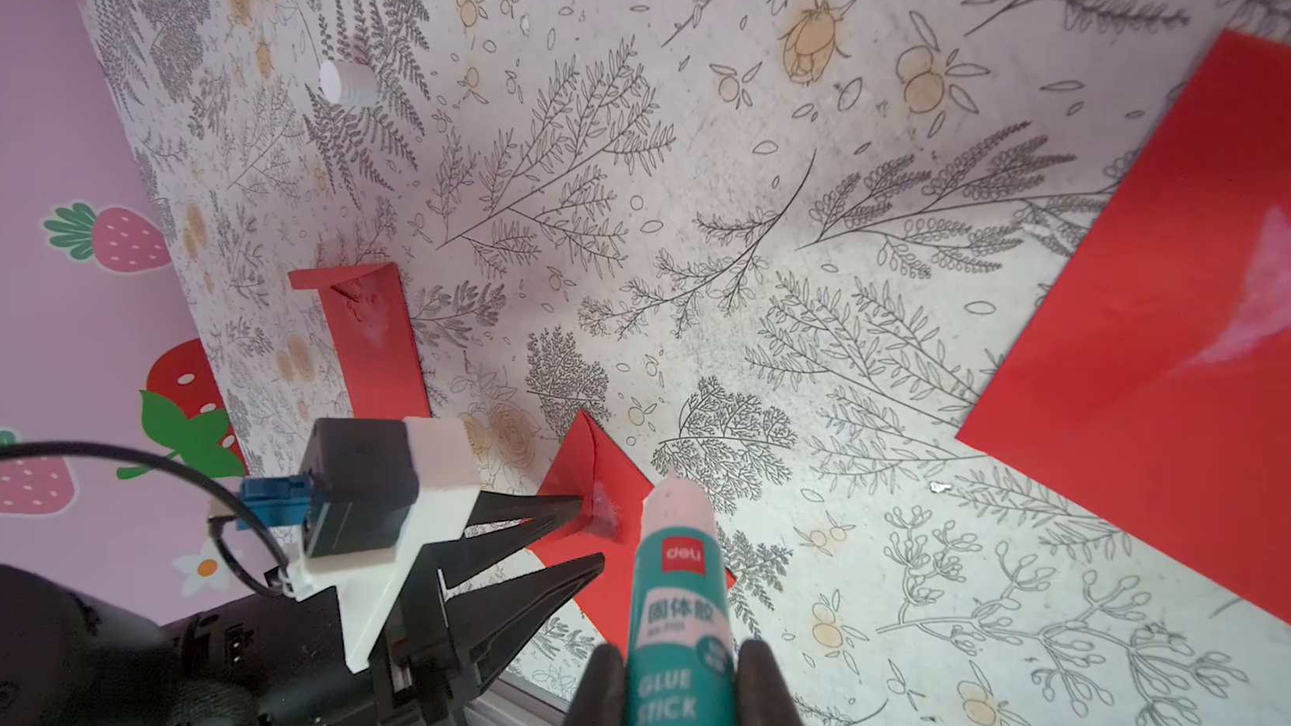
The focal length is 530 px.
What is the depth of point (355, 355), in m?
0.392
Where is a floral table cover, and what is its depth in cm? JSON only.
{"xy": [730, 165], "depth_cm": 19.5}
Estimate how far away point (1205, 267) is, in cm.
13.2
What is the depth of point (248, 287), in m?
0.474
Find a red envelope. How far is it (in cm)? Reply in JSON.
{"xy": [1211, 391], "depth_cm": 13.8}
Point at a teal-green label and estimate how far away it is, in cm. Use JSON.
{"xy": [678, 720], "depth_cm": 7.4}
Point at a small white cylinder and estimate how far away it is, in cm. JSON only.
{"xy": [349, 81], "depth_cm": 28.3}
